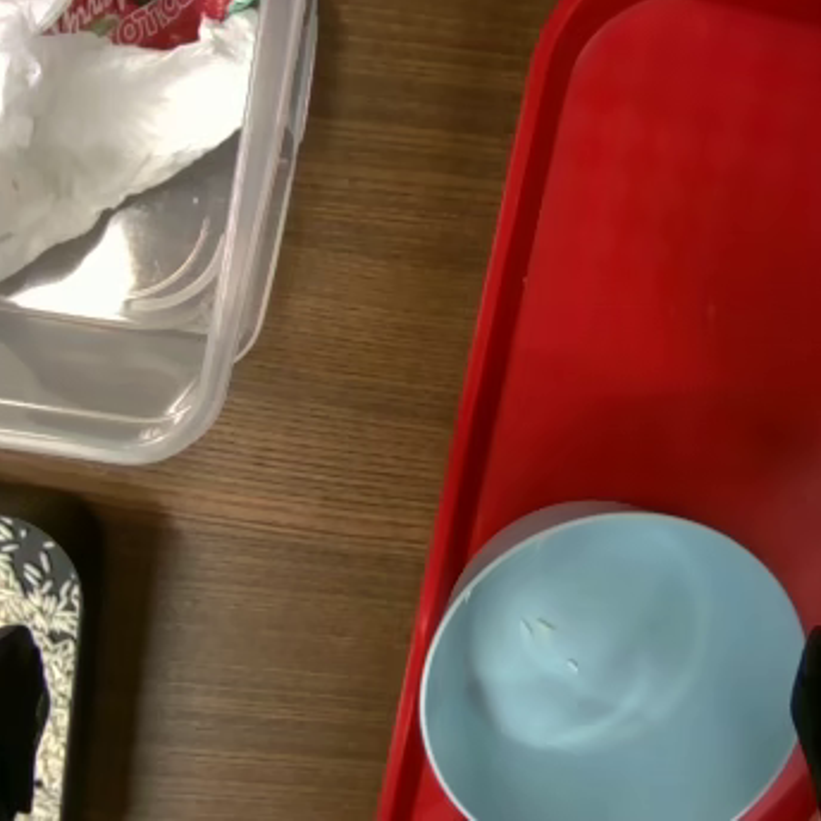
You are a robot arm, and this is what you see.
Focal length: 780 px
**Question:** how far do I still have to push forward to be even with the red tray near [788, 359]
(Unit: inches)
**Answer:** 6.8 in

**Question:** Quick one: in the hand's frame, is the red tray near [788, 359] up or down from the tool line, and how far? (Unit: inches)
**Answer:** Down 1.3 in

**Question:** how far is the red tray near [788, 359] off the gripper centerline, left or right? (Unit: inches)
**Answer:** Right 4.9 in

